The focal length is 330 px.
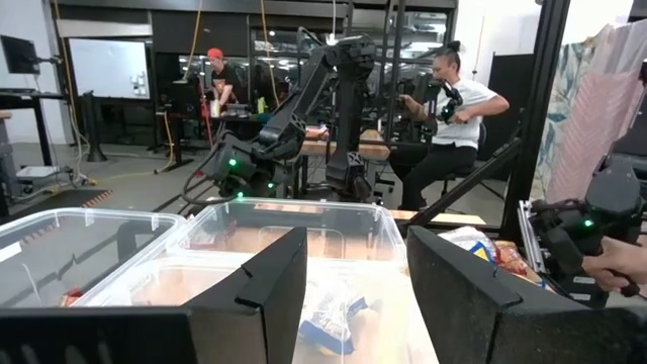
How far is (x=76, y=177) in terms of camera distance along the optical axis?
337.6cm

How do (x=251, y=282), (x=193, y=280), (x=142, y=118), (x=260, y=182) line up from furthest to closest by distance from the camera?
(x=142, y=118)
(x=260, y=182)
(x=193, y=280)
(x=251, y=282)

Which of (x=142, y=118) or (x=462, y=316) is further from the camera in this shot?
(x=142, y=118)

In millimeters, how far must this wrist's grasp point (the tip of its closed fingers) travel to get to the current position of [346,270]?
221

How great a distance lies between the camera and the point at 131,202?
2948 millimetres

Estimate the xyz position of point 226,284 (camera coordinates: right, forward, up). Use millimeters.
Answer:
(-20, 66, -20)

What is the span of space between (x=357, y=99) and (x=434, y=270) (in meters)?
0.625

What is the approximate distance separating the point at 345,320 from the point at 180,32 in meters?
4.969

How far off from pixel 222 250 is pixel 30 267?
21.8cm

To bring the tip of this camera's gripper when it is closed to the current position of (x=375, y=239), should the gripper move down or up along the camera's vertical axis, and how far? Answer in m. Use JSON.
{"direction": "down", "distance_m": 0.060}

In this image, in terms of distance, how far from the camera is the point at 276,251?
0.084 meters

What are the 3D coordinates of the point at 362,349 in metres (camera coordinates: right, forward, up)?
(0.038, 0.346, -0.175)

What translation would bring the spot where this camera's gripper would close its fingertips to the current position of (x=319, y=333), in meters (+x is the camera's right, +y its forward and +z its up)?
(-0.017, 0.232, -0.137)

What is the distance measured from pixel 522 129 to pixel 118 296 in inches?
30.54

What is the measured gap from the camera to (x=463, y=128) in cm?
213.7

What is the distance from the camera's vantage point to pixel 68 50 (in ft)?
14.129

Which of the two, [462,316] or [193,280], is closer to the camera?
[462,316]

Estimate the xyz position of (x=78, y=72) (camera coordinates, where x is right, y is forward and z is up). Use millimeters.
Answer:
(-3354, 4366, 1513)

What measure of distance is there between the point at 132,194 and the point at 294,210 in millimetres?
3235

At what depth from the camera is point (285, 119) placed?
62.1cm

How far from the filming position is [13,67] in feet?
8.971

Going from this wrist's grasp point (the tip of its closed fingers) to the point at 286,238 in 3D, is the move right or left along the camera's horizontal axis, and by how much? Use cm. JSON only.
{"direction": "left", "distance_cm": 2.2}

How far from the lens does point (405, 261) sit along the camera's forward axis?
338 millimetres

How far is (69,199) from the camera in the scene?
114.72 inches

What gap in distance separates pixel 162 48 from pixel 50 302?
4812mm

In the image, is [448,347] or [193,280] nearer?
[448,347]

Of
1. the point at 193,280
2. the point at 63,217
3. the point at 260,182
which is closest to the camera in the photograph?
the point at 193,280
